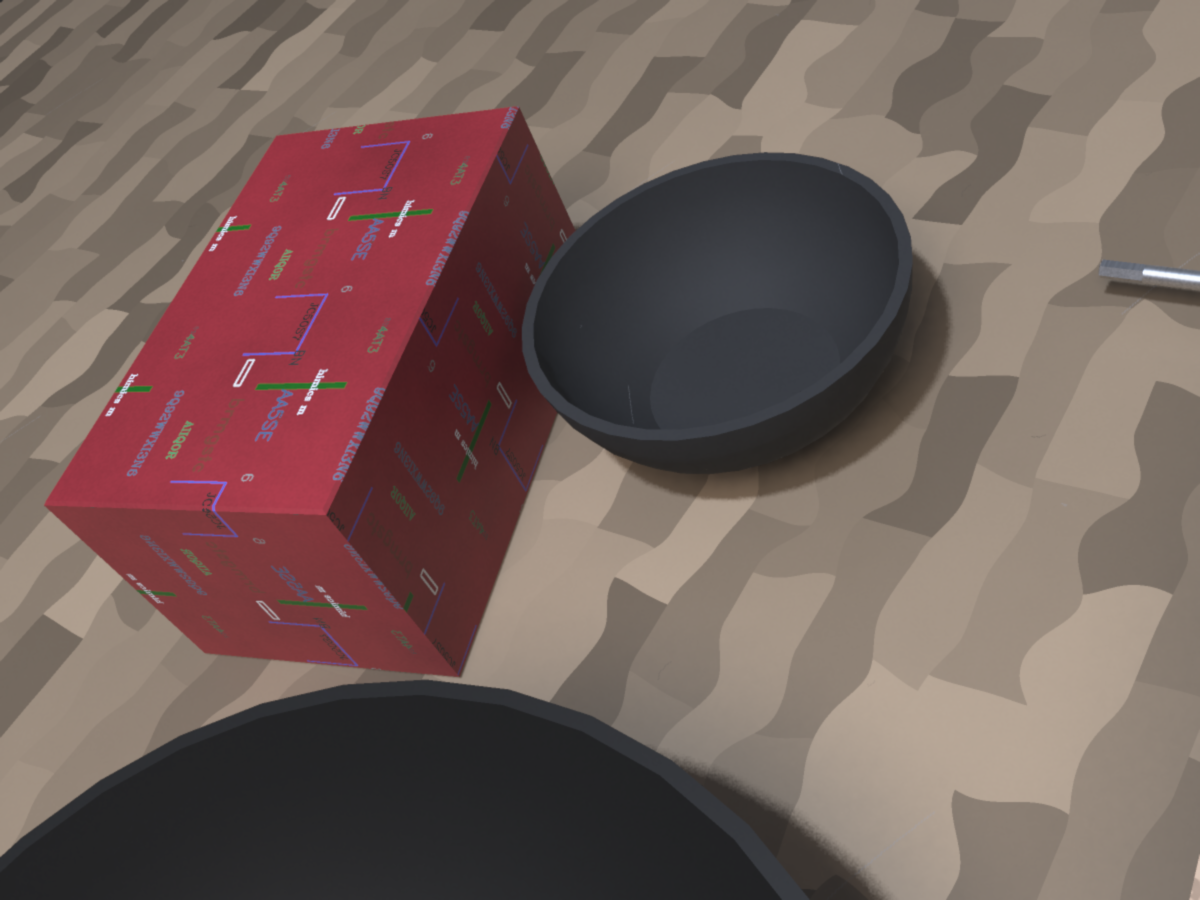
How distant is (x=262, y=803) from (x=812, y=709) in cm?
11.1

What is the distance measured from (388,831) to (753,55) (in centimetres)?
28.7

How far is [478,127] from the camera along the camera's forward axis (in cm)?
32.0

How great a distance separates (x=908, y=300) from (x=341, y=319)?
12.8 centimetres

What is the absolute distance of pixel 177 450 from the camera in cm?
27.7

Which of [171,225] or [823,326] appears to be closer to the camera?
[823,326]

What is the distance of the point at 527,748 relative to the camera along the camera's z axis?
21.7 cm

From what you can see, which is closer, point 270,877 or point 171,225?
point 270,877

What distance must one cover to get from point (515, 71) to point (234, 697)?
256 millimetres

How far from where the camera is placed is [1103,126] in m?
0.34

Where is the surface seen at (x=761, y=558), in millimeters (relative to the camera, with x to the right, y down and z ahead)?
(37, 25, 290)

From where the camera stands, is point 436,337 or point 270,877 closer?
point 270,877

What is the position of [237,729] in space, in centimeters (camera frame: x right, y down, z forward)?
(-6.6, 5.1, 23.0)

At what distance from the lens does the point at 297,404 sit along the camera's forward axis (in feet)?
0.90

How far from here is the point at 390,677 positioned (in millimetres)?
304

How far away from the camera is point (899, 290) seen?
0.28 m

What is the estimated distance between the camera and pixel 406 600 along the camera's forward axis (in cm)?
27.6
